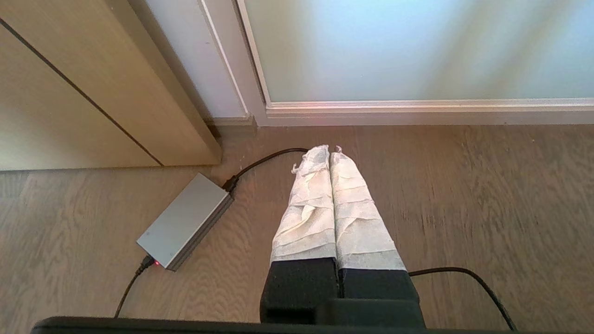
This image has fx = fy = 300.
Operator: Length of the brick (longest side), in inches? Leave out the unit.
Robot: 8.4
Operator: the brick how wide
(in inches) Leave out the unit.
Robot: 4.3
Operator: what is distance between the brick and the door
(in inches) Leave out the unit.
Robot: 24.1
